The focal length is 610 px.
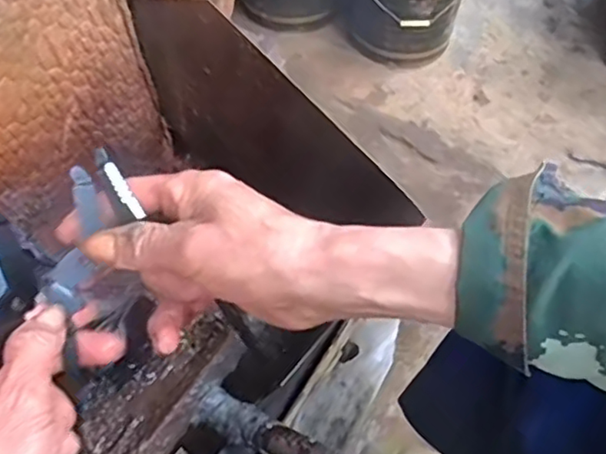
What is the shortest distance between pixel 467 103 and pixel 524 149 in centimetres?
24.1

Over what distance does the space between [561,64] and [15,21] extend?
1.786 meters

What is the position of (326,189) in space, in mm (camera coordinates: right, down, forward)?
(21, -32, 511)

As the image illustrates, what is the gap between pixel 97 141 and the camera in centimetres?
57.5

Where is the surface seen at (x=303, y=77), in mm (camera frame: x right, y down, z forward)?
(1, -452, 1806)

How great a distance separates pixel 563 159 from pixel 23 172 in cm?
146.1

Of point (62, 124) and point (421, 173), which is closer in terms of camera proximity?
point (62, 124)

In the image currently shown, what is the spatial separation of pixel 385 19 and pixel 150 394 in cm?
146.7

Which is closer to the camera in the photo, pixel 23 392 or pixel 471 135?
pixel 23 392

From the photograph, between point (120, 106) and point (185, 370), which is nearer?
point (185, 370)

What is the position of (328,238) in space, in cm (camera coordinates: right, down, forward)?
(1.3, 0.6, 30.1)

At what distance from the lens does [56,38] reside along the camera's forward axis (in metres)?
0.480

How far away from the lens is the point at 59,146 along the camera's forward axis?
543 mm

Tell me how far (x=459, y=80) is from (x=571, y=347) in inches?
64.09

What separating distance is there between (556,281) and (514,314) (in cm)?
2.5

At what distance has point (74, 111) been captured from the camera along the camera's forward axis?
53.8 cm

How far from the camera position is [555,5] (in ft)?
6.605

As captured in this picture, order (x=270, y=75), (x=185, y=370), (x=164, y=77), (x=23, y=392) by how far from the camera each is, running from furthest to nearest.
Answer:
(x=164, y=77) > (x=270, y=75) > (x=185, y=370) > (x=23, y=392)

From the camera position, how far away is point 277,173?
0.551 metres

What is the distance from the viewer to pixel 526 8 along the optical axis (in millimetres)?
2003

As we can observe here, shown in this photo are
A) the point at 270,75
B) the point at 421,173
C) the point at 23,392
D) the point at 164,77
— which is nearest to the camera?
the point at 23,392

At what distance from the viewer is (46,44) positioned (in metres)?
0.474

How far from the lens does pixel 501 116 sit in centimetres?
170.3
